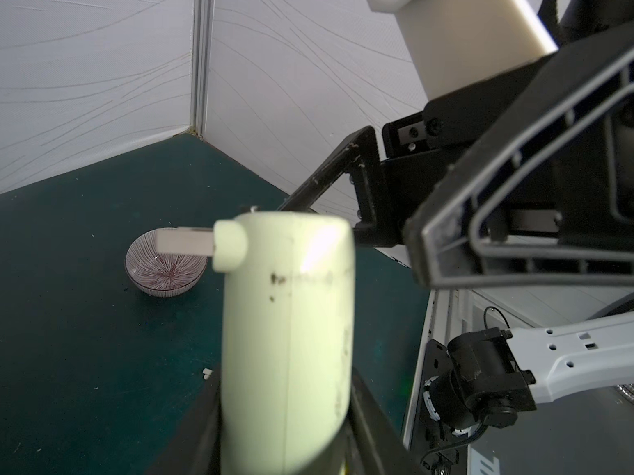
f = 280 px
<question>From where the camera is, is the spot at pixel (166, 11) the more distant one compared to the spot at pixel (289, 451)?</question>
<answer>yes</answer>
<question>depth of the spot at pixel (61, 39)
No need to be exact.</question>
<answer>approx. 39 cm</answer>
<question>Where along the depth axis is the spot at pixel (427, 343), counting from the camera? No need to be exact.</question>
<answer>approx. 51 cm</answer>
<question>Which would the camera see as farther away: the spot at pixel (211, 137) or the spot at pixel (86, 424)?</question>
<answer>the spot at pixel (211, 137)</answer>
